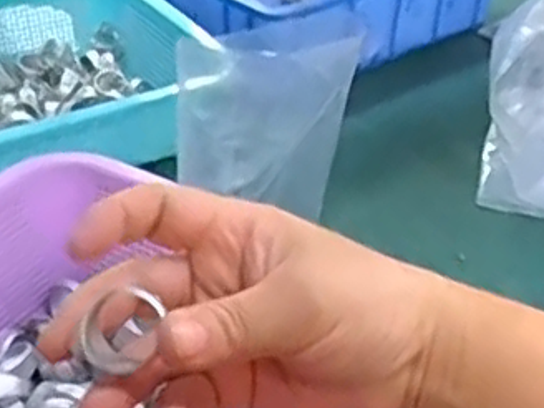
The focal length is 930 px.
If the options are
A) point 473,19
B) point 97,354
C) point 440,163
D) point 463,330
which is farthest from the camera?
point 473,19

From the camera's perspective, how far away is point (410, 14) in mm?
786

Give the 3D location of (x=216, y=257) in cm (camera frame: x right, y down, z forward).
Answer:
(-1.9, 1.9, 32.2)

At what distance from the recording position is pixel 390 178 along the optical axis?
0.648m

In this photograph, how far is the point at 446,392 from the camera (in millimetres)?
317

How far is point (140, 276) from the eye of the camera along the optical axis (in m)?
0.318

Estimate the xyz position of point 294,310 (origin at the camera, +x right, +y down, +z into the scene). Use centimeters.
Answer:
(0.7, 3.4, 29.5)

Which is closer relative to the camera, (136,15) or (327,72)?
(327,72)

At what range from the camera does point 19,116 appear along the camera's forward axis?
647mm

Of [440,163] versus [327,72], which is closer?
[327,72]

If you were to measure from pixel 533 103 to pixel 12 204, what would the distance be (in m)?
0.394

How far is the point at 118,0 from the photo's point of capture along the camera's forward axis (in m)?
0.720

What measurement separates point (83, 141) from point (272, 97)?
0.474 feet

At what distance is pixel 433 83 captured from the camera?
0.787 meters

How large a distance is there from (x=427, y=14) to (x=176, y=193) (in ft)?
1.744

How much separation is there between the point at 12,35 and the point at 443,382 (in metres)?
0.559

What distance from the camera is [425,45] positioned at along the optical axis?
0.816 m

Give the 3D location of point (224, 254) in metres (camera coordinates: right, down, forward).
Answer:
(-0.016, 0.017, 0.322)

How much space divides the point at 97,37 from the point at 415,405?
1.600 ft

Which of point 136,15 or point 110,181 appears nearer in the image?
point 110,181

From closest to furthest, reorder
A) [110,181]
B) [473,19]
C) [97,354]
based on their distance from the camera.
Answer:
1. [97,354]
2. [110,181]
3. [473,19]

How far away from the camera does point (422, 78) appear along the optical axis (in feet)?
2.601

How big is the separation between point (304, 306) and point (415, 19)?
21.45 inches
